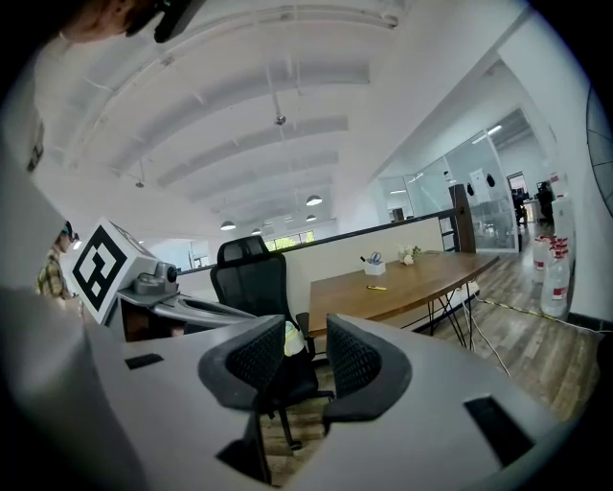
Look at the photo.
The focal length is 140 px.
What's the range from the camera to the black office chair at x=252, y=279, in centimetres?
91.6 centimetres

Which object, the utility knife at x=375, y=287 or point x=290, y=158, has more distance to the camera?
Point x=290, y=158

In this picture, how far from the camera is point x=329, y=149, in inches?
144.3 inches

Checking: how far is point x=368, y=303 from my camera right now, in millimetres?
521 millimetres

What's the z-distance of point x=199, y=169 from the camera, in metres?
3.100 metres

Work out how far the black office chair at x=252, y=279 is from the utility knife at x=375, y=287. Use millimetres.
746 millimetres

